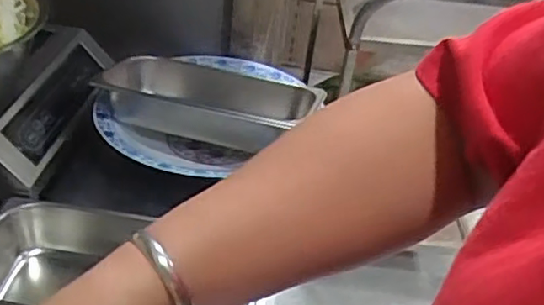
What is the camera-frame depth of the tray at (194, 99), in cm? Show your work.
Opposite edges: (94, 79), (298, 122)
Physical span across the view ≈ 31.1 cm
Apparent span = √((298 − 94)² + (122 − 79)²) = 208 px
Focal length ≈ 610 px
Depth = focal length × physical span ÷ apparent span = 610 × 31.1 ÷ 208 = 91.2 cm
